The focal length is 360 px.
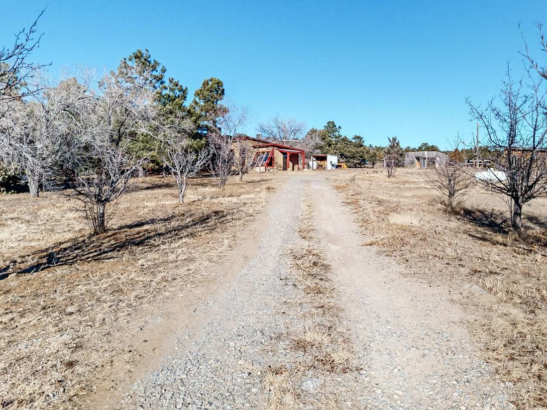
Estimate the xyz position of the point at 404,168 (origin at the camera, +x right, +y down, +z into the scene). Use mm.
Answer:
(22428, -6315, 57808)

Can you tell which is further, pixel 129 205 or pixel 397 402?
pixel 129 205

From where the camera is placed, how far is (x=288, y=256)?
8833 millimetres

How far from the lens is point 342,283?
6916 mm

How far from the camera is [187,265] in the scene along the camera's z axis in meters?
8.10

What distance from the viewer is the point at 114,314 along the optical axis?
5.79m

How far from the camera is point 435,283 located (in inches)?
261

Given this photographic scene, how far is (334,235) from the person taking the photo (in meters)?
10.9

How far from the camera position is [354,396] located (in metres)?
3.66

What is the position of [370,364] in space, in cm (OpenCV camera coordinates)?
(117, 186, 422)

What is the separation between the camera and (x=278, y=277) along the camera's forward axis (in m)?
7.34

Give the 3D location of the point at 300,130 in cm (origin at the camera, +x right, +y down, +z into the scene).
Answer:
(630, -1607, 7442)

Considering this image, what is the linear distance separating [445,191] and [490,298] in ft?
44.5

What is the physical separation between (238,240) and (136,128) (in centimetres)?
1847

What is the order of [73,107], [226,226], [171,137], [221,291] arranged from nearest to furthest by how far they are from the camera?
[221,291], [226,226], [73,107], [171,137]

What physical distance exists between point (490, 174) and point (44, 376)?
13577mm

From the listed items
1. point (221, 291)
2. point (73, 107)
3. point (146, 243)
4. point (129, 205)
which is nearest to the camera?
point (221, 291)

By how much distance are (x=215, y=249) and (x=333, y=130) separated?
197 feet

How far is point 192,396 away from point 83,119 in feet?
70.5

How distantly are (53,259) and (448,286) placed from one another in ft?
28.4

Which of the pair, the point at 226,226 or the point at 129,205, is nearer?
the point at 226,226

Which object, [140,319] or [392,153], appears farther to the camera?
[392,153]

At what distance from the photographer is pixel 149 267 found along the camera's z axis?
806 centimetres
